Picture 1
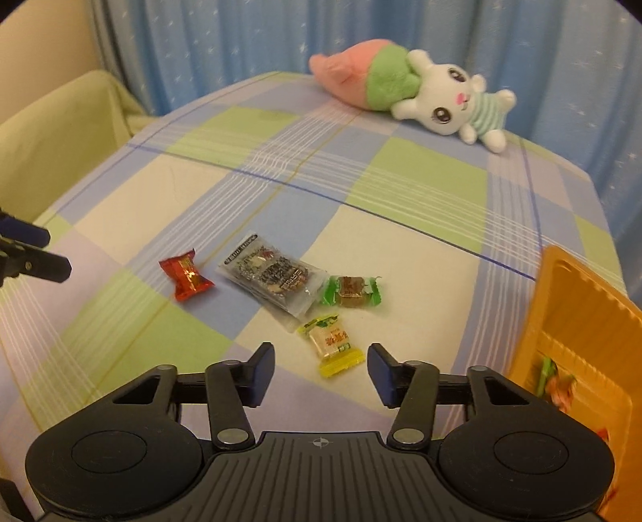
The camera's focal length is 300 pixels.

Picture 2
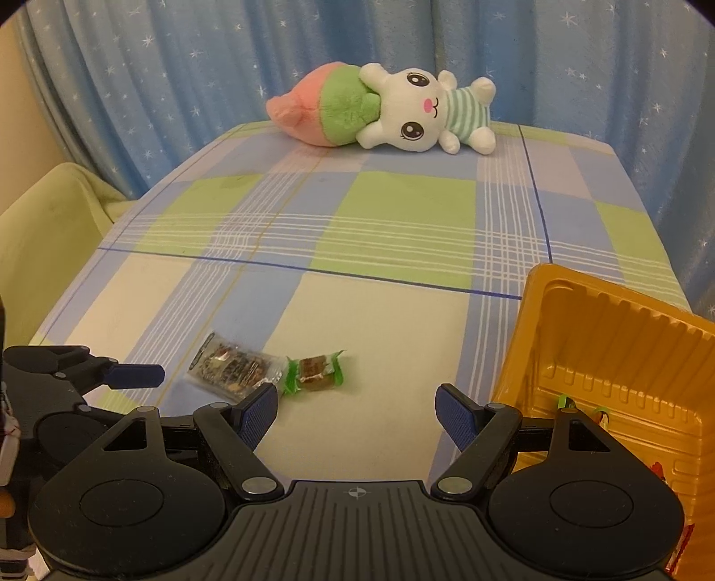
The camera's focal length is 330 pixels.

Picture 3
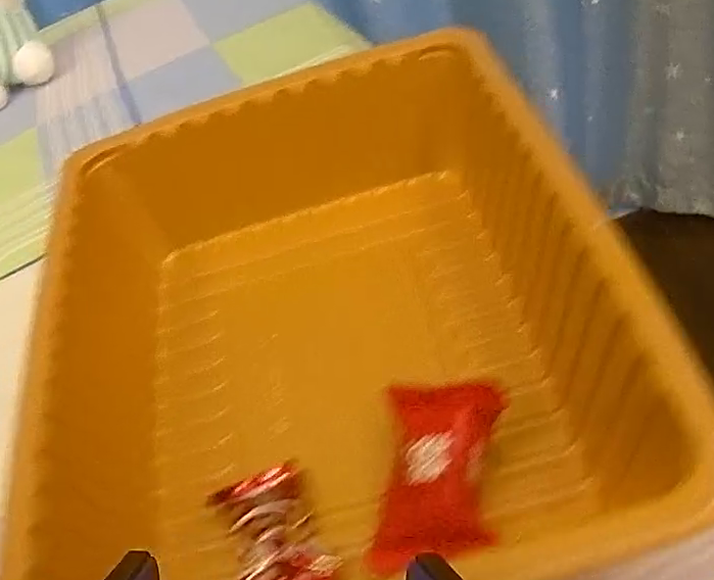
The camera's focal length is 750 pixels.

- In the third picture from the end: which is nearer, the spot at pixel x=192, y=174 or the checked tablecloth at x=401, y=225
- the checked tablecloth at x=401, y=225
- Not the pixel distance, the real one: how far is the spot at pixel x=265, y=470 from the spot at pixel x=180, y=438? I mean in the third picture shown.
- approximately 4.3 centimeters
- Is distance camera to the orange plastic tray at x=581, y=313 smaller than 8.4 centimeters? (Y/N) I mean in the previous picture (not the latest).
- N
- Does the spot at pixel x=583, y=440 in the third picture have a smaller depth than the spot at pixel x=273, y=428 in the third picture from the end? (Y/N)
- N
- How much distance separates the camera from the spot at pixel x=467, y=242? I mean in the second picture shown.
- approximately 29.5 centimeters
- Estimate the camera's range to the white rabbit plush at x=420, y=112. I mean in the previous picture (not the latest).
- approximately 36.9 centimeters
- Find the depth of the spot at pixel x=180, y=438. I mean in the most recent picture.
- approximately 30.6 centimeters
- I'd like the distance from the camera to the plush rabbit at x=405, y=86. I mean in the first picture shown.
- approximately 37.7 centimeters
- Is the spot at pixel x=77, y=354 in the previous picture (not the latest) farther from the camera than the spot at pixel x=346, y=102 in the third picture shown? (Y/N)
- N
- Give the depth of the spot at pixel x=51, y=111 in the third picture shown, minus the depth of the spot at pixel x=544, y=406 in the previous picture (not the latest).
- 37.0 centimeters
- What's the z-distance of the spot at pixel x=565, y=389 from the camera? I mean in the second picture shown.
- approximately 19.0 centimeters
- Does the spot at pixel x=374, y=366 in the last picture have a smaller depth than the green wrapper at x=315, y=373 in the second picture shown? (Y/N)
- N
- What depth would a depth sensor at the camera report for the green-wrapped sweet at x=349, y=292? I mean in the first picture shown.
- approximately 21.9 centimeters
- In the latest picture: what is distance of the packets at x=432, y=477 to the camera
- approximately 23.8 centimeters
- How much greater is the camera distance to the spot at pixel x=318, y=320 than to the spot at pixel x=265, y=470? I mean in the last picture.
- approximately 5.1 centimeters
